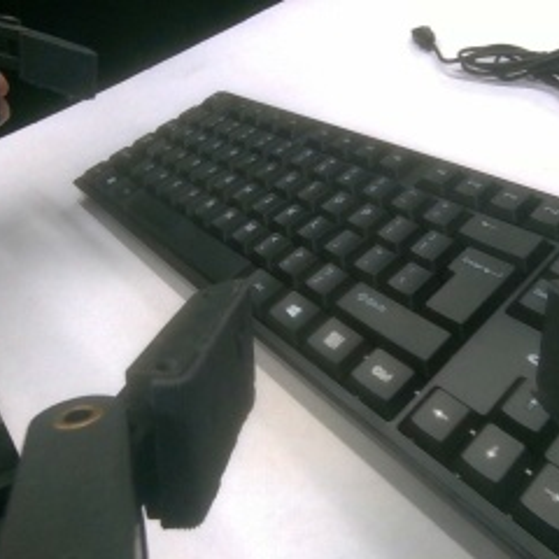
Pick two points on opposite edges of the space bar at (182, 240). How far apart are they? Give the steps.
Physical size ≈ 1.9 cm
Edge pixels: (172, 255), (194, 225)
Apparent size = √((194 − 172)² + (255 − 225)²) = 37 px
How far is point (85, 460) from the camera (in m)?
0.057
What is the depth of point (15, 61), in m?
0.256
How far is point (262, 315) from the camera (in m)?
0.205
